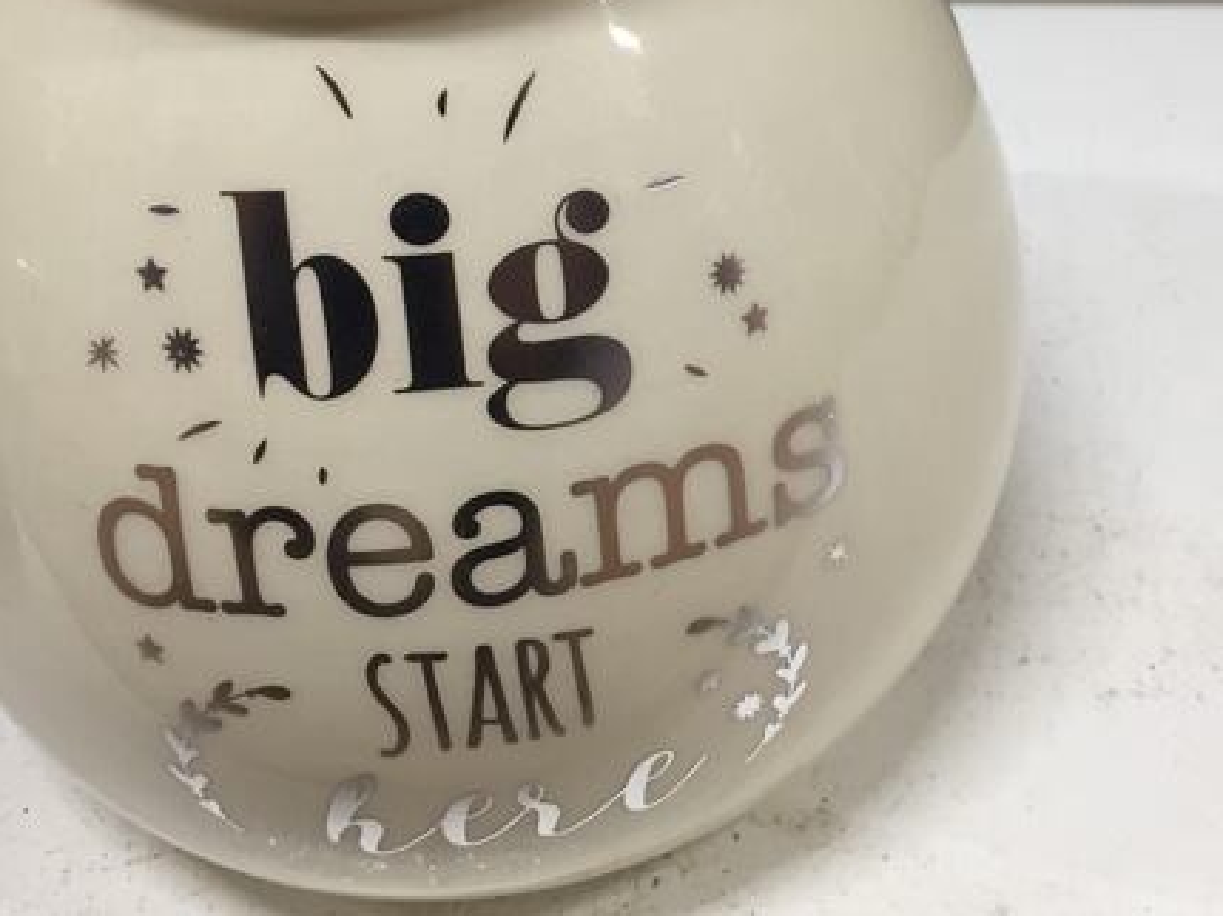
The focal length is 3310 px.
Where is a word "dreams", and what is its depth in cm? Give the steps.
Position in the image: (493, 556)
Opposite edges: (106, 573), (840, 487)
Span in the image = √((840 − 106)² + (573 − 487)²) = 739 px
Real span ≈ 6.2 cm
Depth = focal length × real span / span in the image = 3310 × 6.2 / 739 = 27.8 cm
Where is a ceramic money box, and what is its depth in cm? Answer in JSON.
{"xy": [425, 203], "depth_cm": 26.9}
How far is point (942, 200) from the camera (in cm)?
29.7
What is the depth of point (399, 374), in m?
0.27
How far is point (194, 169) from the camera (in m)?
0.27
